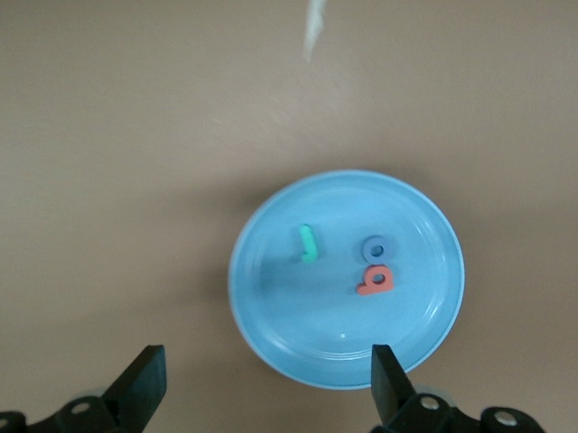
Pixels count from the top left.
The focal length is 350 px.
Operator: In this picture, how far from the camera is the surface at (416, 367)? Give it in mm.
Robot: Measured from the camera, the surface at (416, 367) is 337 mm away.
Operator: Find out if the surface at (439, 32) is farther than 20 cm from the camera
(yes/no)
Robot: yes
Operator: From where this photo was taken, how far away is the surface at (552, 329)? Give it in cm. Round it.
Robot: The surface at (552, 329) appears at a camera distance of 33 cm.
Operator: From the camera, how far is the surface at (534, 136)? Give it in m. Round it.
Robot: The estimated depth of the surface at (534, 136) from the camera is 0.30 m.
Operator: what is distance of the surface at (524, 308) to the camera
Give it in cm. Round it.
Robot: Along the camera's viewing axis, the surface at (524, 308) is 33 cm out.
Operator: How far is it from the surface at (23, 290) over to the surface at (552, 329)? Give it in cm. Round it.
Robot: The straight-line distance between the surface at (23, 290) and the surface at (552, 329) is 50 cm.
